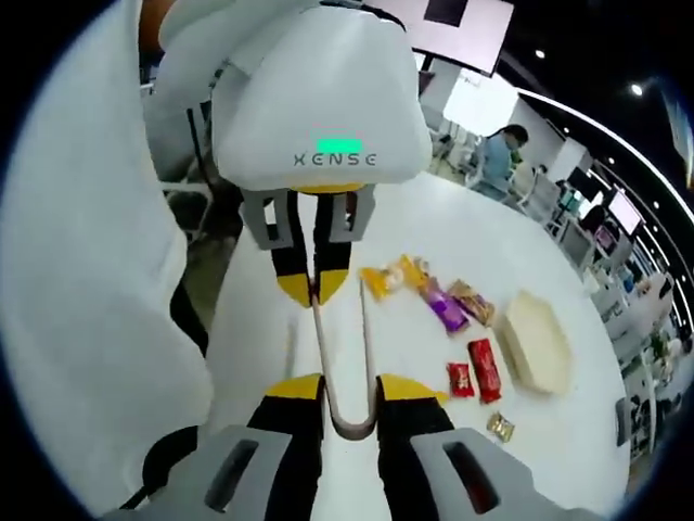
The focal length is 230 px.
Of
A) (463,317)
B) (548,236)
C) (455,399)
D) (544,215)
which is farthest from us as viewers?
(544,215)

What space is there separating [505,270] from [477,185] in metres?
1.67

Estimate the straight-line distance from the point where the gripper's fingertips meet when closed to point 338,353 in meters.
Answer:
0.09

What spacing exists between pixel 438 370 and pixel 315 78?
10.27 inches

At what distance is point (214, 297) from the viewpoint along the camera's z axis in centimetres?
94.0

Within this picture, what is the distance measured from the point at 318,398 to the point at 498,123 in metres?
5.63

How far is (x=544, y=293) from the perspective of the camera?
41.2cm

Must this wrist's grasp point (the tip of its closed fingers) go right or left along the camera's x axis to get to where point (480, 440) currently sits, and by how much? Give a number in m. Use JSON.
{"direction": "right", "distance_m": 0.027}

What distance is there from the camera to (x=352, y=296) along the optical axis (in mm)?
261

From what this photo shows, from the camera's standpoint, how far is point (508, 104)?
311.4 centimetres

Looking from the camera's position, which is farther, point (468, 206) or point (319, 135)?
point (468, 206)

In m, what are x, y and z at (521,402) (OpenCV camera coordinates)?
(0.230, 0.181, 0.208)

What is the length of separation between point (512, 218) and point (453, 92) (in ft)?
14.43

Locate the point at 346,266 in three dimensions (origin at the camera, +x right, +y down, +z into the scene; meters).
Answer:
(-0.003, -0.002, 0.157)

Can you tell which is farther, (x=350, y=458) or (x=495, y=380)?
(x=495, y=380)

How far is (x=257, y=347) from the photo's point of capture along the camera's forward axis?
190 millimetres

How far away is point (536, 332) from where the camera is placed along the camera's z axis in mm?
300

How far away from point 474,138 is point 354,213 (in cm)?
482.8

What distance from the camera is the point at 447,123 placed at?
3.64 m

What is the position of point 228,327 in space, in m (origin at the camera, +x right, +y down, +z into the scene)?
(-0.118, 0.056, 0.193)

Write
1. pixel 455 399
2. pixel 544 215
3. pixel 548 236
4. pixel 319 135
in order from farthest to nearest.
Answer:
pixel 544 215
pixel 548 236
pixel 455 399
pixel 319 135

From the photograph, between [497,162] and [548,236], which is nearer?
[548,236]

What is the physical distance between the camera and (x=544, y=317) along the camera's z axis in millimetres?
323

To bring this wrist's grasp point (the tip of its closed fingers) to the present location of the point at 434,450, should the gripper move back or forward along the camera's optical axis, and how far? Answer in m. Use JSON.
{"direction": "back", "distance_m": 0.082}

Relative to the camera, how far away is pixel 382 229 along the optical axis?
36.9 cm

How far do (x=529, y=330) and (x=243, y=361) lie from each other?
0.42m

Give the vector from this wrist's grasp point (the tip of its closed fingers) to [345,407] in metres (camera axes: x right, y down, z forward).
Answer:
(-0.016, 0.066, 0.047)
